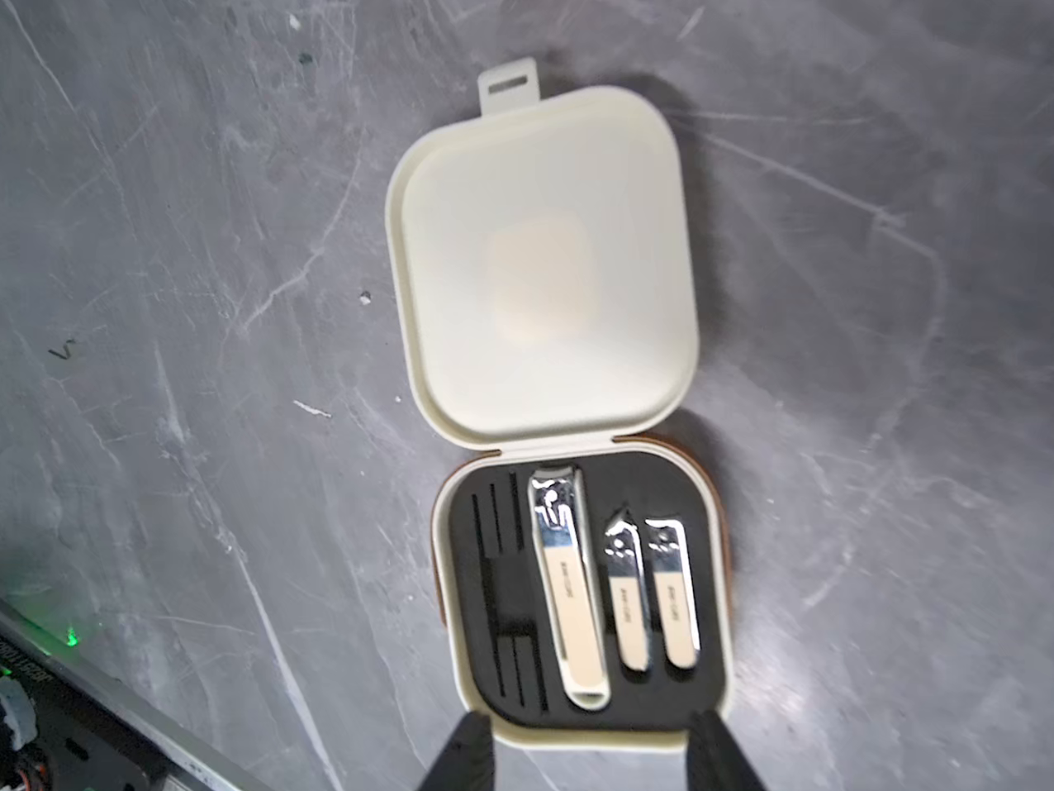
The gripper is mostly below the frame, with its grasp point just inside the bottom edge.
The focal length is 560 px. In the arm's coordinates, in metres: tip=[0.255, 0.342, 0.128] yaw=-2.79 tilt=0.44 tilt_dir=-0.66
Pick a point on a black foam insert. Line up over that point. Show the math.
Black foam insert: at (503, 597)
Spot straight below the gripper: (632, 556)
Error right in the picture ≈ -0.049 m
Error up in the picture ≈ -0.020 m
Picture right, in the arm's axes = (cos(yaw), sin(yaw)) = (cos(-2.79), sin(-2.79)) = (-0.939, -0.344)
Picture up, in the arm's axes = (-sin(yaw), cos(yaw)) = (0.344, -0.939)
Move = error right * picture right + error up * picture up = -0.049 * (-0.939, -0.344) + (-0.020) * (0.344, -0.939) = (0.039, 0.036) m
New position = tip + move = (0.255, 0.342) + (0.039, 0.036) = (0.294, 0.378) m
Distance to move = sqrt(0.039^2 + 0.036^2) = 0.053 m
Already lined up (within 0.02 m)? 0.053 >= 0.02, so no
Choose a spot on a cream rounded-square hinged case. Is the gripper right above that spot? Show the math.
Cream rounded-square hinged case: at (544, 287)
Spot straight below the gripper: (632, 556)
Error right in the picture ≈ -0.035 m
Error up in the picture ≈ 0.091 m
Picture right, in the arm's axes = (cos(yaw), sin(yaw)) = (cos(-2.79), sin(-2.79)) = (-0.939, -0.344)
Picture up, in the arm's axes = (-sin(yaw), cos(yaw)) = (0.344, -0.939)
Move = error right * picture right + error up * picture up = -0.035 * (-0.939, -0.344) + 0.091 * (0.344, -0.939) = (0.064, -0.073) m
New position = tip + move = (0.255, 0.342) + (0.064, -0.073) = (0.319, 0.269) m
Distance to move = sqrt(0.064^2 + (-0.073)^2) = 0.097 m
Lined up (within 0.02 m)? 0.097 >= 0.02, so no
